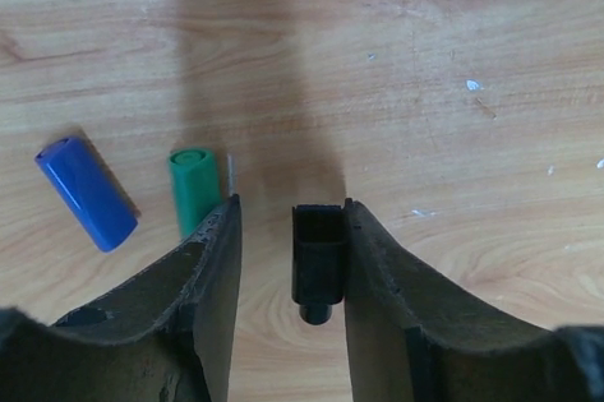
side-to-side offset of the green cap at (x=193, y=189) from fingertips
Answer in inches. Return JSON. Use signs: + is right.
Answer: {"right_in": -1.0}
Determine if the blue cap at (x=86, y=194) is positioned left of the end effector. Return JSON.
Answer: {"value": true}
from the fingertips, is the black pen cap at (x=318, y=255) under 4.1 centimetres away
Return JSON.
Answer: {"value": true}
